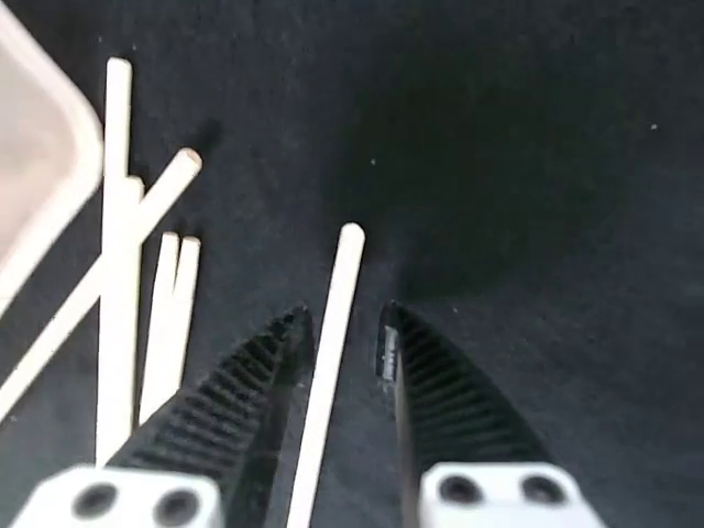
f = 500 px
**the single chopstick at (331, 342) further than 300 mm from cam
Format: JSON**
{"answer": false}

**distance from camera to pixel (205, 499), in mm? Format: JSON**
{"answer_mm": 75}

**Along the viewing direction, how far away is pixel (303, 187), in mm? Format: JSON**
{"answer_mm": 134}

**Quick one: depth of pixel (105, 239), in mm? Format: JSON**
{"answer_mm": 158}

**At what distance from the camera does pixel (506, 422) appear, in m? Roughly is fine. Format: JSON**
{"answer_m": 0.09}

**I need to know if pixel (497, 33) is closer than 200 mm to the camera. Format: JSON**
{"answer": true}

